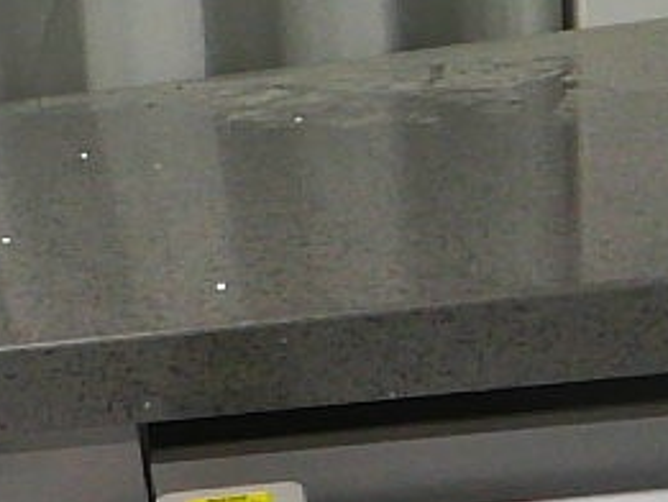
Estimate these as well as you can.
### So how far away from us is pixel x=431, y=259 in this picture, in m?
0.564

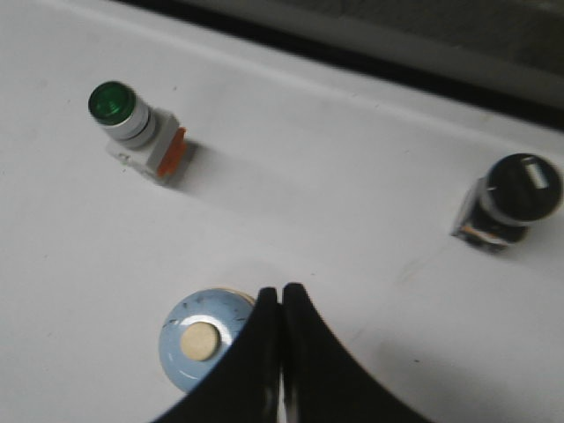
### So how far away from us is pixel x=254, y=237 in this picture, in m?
0.287

